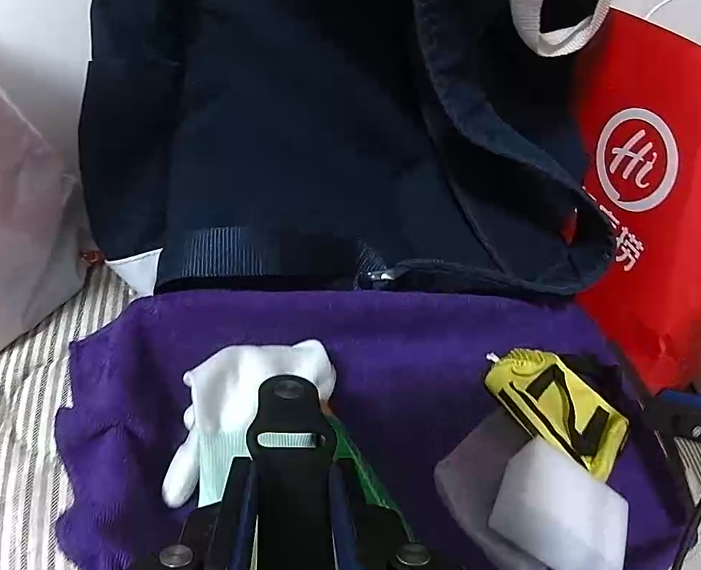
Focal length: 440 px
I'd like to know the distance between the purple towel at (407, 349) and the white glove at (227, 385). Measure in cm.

The distance is about 14 cm.

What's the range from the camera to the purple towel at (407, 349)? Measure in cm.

Somewhere near 28 cm.

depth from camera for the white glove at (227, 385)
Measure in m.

Its depth is about 0.18 m.

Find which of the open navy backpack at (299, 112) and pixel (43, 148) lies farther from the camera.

The open navy backpack at (299, 112) sits farther back.

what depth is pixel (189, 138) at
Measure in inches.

About 10 in from the camera.

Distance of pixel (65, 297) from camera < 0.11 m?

No.

